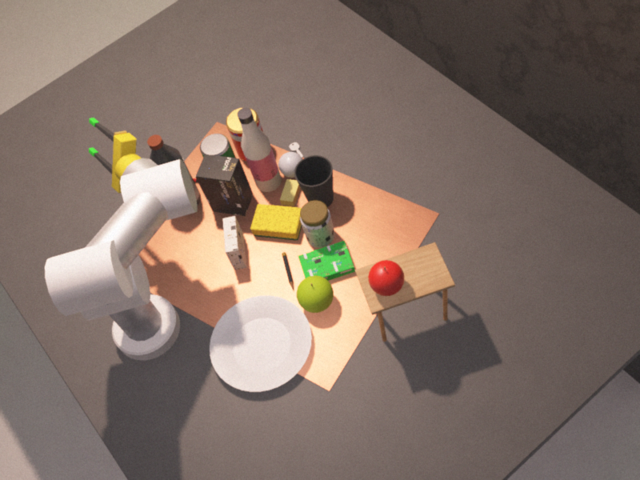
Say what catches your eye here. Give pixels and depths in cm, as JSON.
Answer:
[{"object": "box", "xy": [327, 262], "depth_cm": 151.8}, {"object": "pencil", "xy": [288, 270], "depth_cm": 153.5}]

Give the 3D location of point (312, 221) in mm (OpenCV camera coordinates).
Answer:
(-15, -38, 1484)

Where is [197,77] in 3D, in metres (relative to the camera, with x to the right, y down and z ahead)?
(-0.313, -0.415, 1.888)

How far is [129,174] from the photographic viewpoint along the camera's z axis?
134.6 centimetres

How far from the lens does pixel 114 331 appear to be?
1.493 metres

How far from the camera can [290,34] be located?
1919 millimetres

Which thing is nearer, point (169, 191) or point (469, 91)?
point (169, 191)

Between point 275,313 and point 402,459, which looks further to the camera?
point 275,313

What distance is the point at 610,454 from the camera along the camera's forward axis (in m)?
1.865

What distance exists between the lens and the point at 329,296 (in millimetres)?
1443

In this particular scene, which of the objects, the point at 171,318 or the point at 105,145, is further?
the point at 105,145

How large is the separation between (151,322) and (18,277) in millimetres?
401

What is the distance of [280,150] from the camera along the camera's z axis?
5.633 ft

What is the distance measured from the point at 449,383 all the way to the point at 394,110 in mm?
679

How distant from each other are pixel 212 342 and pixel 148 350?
0.126m

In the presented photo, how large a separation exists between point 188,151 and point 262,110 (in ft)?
0.667

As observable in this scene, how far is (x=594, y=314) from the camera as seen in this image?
139.5cm

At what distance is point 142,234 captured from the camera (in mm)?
1286
